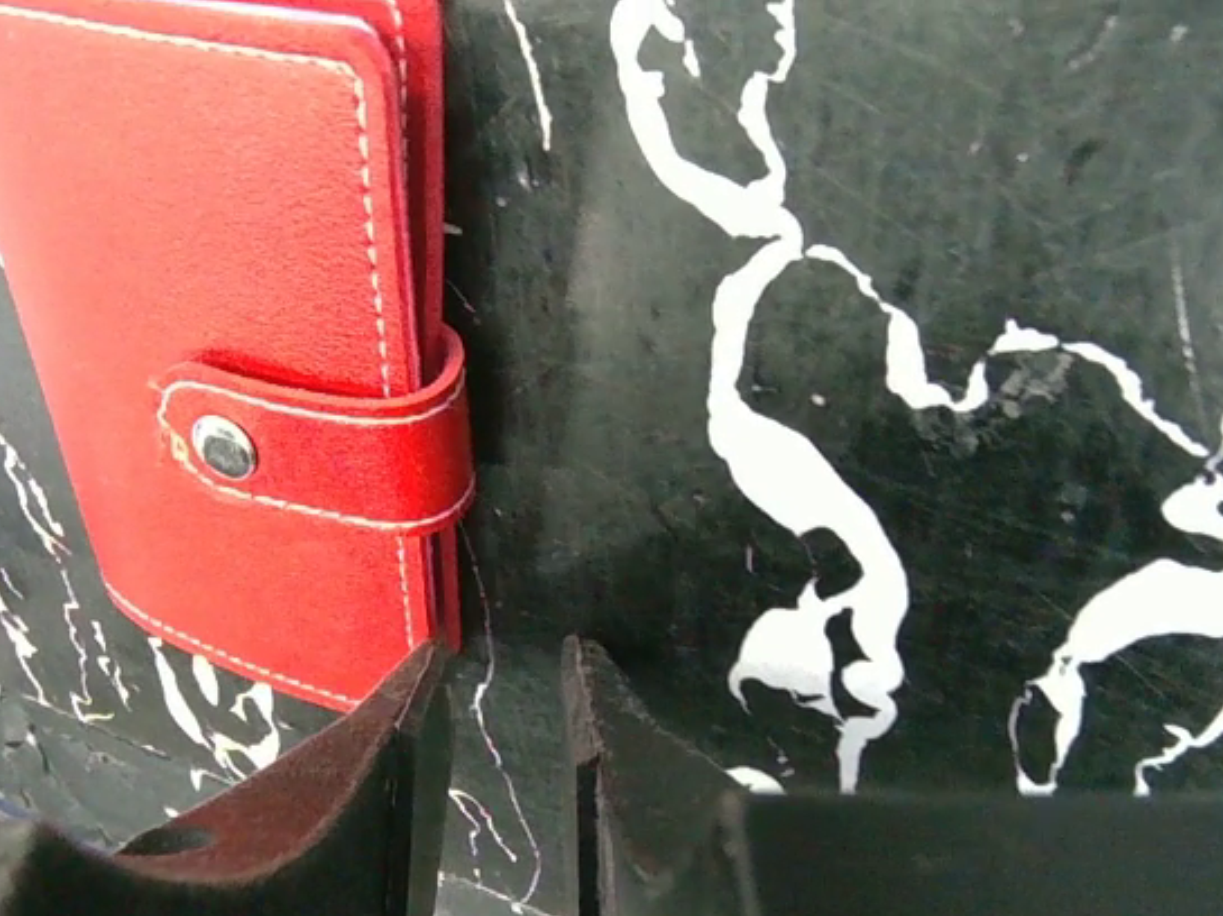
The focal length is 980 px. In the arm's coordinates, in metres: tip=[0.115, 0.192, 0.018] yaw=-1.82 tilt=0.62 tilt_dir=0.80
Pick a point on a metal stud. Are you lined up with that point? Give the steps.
Metal stud: pixel (225, 447)
Going straight down, the gripper lands at: (532, 632)
Gap right in the image ≈ -0.033 m
Gap up in the image ≈ 0.036 m
Image right, in the arm's axes = (cos(yaw), sin(yaw)) = (cos(-1.82), sin(-1.82)) = (-0.247, -0.969)
Image up, in the arm's axes = (-sin(yaw), cos(yaw)) = (0.969, -0.247)
Move = gap right × image right + gap up × image up = -0.033 × (-0.247, -0.969) + 0.036 × (0.969, -0.247) = (0.043, 0.023) m
Target = tip + move = (0.115, 0.192) + (0.043, 0.023) = (0.158, 0.215) m
Length of the move = √(0.043² + 0.023²) = 0.049 m
Lined up (within 0.02 m)? 0.049 ≥ 0.02, so no
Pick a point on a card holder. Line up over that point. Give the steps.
Card holder: pixel (205, 153)
Going straight down, the gripper lands at: (532, 632)
Gap right in the image ≈ -0.029 m
Gap up in the image ≈ 0.073 m
Image right, in the arm's axes = (cos(yaw), sin(yaw)) = (cos(-1.82), sin(-1.82)) = (-0.247, -0.969)
Image up, in the arm's axes = (-sin(yaw), cos(yaw)) = (0.969, -0.247)
Move = gap right × image right + gap up × image up = -0.029 × (-0.247, -0.969) + 0.073 × (0.969, -0.247) = (0.078, 0.010) m
Target = tip + move = (0.115, 0.192) + (0.078, 0.010) = (0.193, 0.202) m
Length of the move = √(0.078² + 0.010²) = 0.079 m
Lined up already (within 0.02 m)? 0.079 ≥ 0.02, so no
